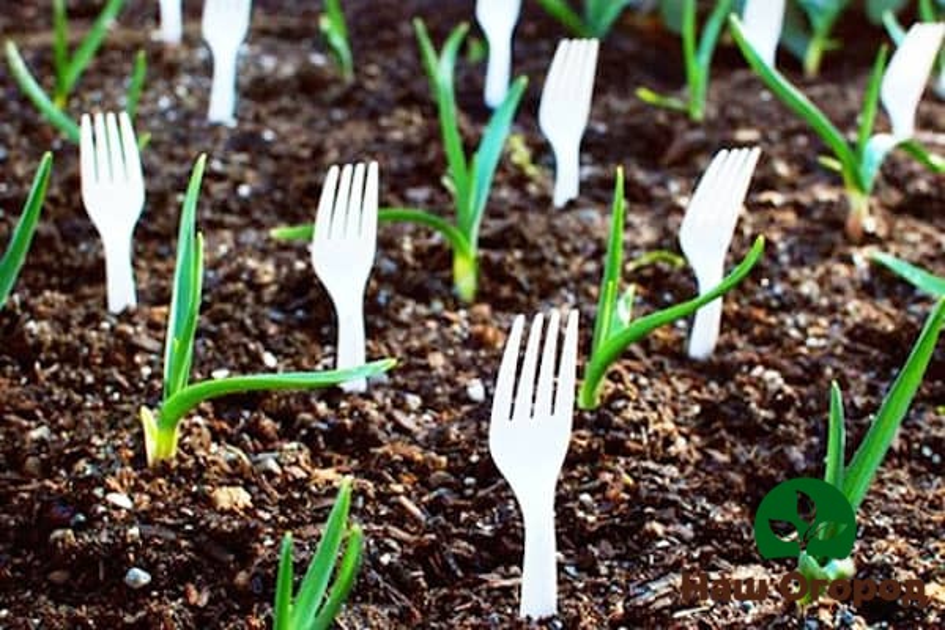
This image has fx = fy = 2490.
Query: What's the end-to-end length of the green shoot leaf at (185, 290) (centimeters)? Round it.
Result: around 10 centimeters
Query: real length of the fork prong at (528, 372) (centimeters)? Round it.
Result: around 4 centimeters
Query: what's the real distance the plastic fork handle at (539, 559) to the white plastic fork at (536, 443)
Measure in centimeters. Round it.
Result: around 4 centimeters
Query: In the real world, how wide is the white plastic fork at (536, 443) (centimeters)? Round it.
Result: around 3 centimeters
